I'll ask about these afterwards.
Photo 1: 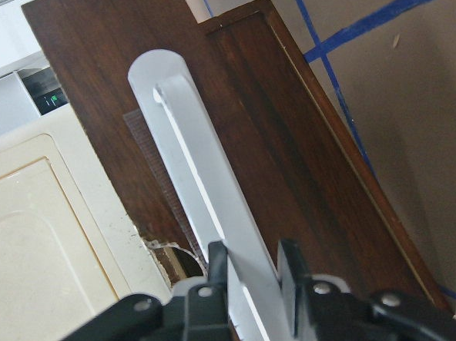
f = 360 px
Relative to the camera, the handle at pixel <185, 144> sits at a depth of 0.151 m.
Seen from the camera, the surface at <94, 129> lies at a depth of 0.199 m.
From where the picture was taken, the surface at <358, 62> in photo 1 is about 0.270 m away.
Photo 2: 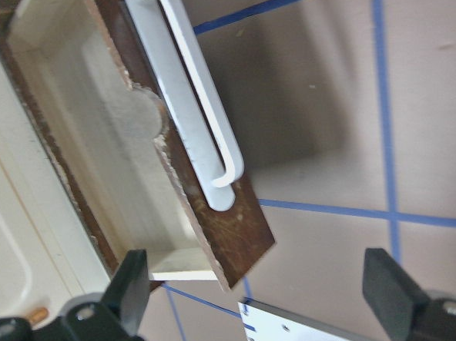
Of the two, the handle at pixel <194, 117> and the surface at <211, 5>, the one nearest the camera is the handle at pixel <194, 117>.
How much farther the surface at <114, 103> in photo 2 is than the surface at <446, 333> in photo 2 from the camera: 0.278 m.
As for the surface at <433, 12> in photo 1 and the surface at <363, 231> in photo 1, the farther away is the surface at <363, 231> in photo 1.
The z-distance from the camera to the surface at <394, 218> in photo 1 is 0.323 m.
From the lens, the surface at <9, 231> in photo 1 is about 0.302 m away.
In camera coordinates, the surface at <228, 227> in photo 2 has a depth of 0.289 m.
